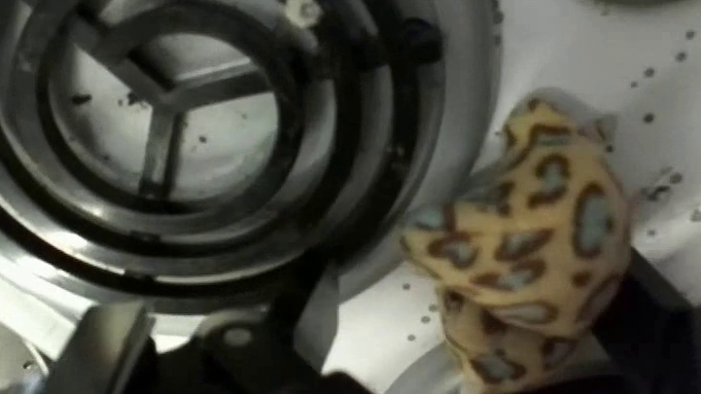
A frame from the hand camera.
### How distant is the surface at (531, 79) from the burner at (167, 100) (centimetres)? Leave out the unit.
8.2

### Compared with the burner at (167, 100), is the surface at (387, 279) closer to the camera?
No

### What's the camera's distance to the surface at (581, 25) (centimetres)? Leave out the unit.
15.6

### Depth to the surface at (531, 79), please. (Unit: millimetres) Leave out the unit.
163

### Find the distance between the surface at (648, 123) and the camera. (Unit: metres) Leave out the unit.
0.168

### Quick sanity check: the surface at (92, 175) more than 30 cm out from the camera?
No

